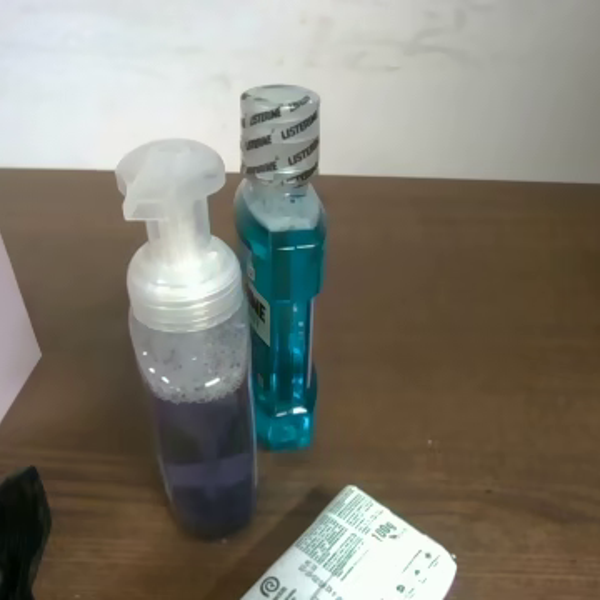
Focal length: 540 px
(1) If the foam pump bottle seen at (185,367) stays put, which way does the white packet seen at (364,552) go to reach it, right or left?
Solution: left
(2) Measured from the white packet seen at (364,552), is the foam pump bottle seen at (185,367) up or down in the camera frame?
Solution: up
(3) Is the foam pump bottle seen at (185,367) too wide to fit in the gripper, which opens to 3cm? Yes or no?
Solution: yes
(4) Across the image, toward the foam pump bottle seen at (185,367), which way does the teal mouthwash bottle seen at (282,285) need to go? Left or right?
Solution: left
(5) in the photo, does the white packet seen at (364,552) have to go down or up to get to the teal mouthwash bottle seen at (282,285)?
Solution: up
